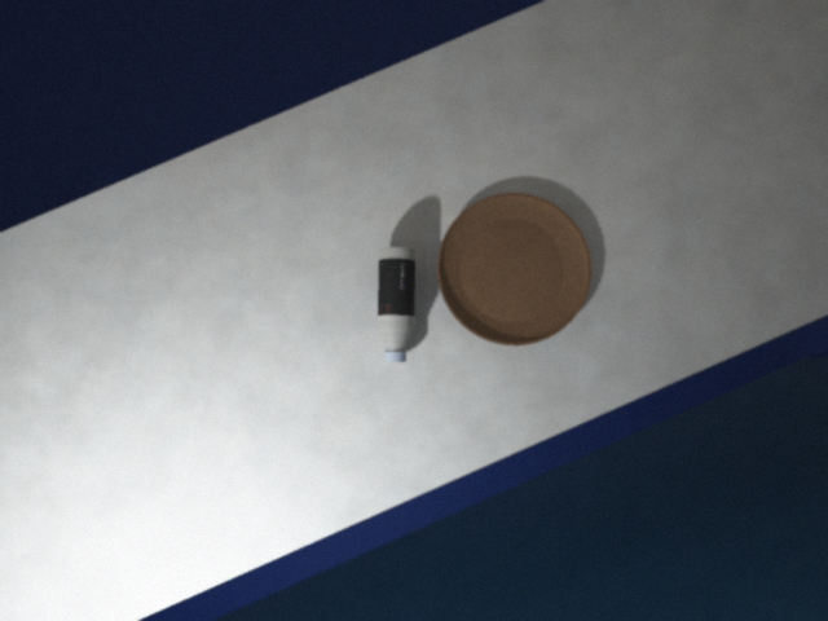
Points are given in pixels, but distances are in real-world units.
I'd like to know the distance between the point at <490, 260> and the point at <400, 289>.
14 centimetres

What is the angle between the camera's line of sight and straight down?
4°

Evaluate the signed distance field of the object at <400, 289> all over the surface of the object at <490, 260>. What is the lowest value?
3 centimetres

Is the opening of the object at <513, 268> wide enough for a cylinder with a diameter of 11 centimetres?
yep

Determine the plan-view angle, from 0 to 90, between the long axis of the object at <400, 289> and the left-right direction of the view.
89°

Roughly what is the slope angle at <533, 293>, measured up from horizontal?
0°

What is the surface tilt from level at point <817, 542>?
90°

